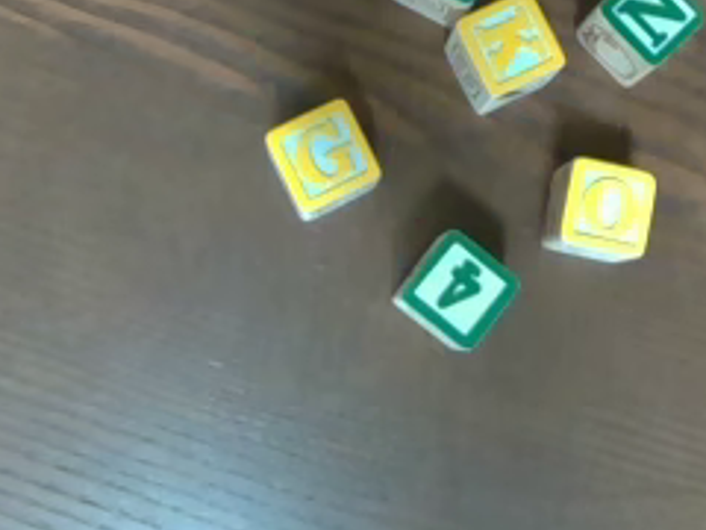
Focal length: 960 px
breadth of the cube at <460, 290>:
1.2 inches
